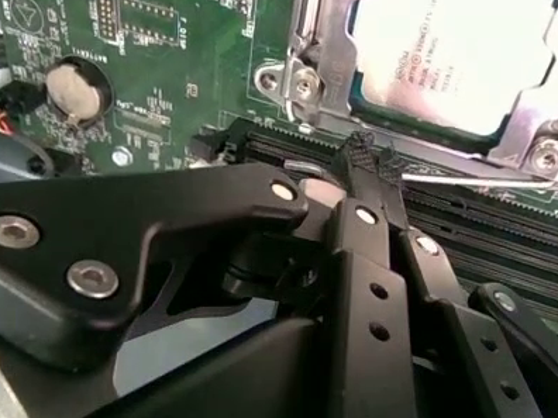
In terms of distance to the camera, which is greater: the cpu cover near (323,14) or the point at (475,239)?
The point at (475,239) is further away.
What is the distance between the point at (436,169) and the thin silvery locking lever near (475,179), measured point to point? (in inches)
Looks like 0.5 inches.
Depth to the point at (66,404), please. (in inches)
Approximately 2.7 inches.
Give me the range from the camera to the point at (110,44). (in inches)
Maybe 7.1 inches.
